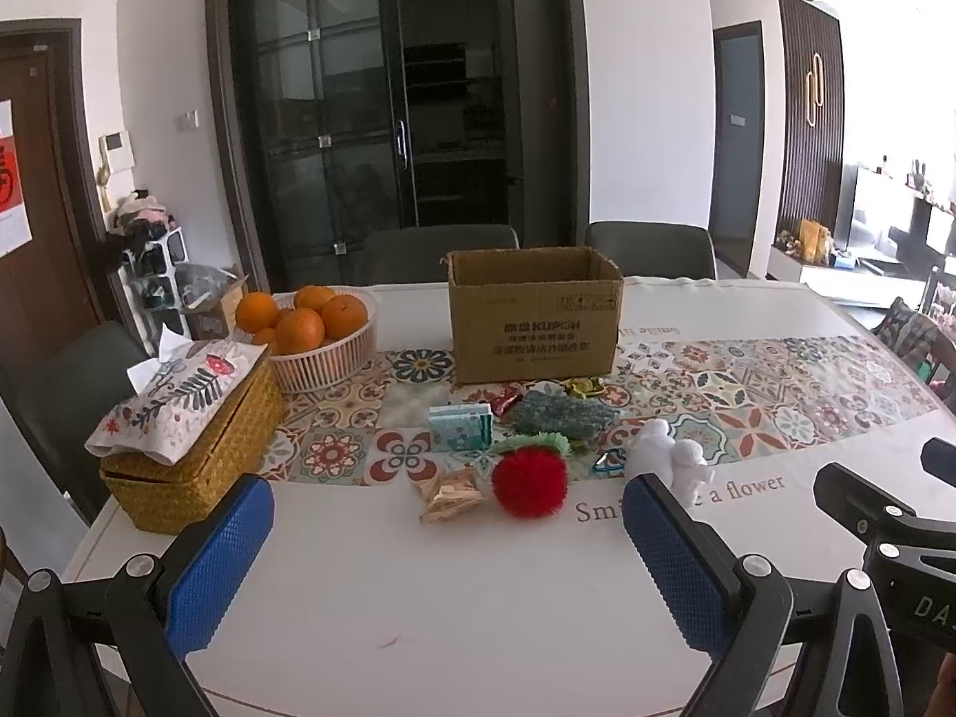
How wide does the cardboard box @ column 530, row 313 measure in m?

approximately 0.230 meters

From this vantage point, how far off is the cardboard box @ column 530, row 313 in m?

approximately 0.544 meters

